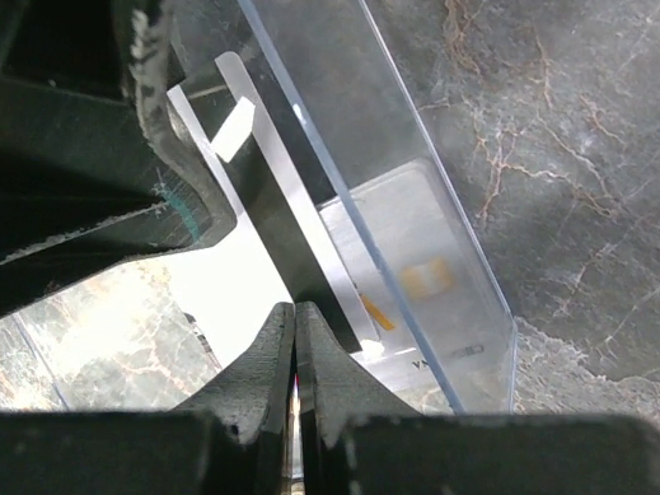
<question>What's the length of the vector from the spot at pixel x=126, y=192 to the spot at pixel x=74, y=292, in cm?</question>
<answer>I'd say 12.5 cm.</answer>
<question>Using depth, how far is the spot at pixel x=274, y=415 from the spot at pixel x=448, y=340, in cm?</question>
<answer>~7.7 cm</answer>
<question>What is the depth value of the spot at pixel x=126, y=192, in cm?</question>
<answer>10.1 cm.</answer>
